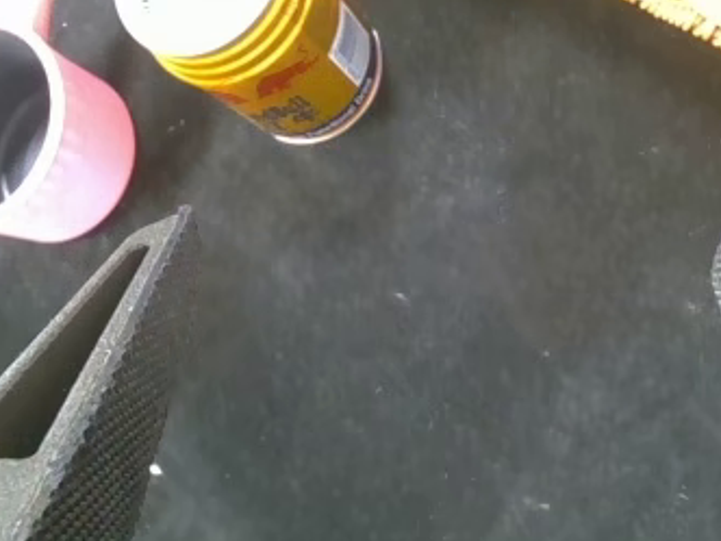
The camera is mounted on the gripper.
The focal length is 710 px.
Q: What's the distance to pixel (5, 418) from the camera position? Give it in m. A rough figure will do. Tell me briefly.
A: Around 0.09 m.
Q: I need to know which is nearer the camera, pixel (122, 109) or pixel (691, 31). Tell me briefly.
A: Closer: pixel (691, 31)
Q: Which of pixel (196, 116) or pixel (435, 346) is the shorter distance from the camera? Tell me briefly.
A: Pixel (435, 346), by the look of it.
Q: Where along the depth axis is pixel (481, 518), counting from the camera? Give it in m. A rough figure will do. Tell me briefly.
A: About 0.26 m from the camera.
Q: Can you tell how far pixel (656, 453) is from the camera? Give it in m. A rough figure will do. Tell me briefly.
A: 0.24 m, roughly.
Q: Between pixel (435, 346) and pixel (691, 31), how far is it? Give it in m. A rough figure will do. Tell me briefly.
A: Straight line: 0.15 m.
